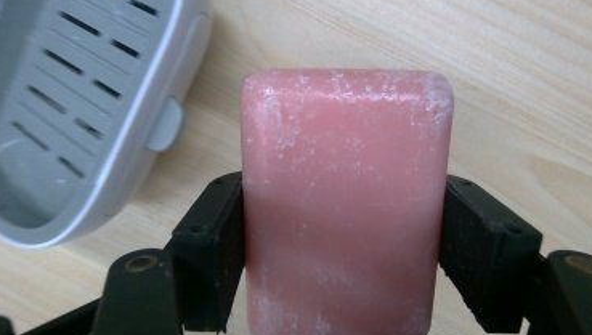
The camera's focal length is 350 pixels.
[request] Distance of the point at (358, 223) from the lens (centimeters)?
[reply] 7.6 centimeters.
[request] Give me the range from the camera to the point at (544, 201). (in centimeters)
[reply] I'd say 16.6 centimeters.
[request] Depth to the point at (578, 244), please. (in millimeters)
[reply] It's roughly 167 millimeters from the lens.
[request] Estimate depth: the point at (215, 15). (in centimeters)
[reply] About 16.8 centimeters.
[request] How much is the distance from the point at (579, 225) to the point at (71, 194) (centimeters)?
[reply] roughly 23.0 centimeters
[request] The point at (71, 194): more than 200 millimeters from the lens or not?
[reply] No.
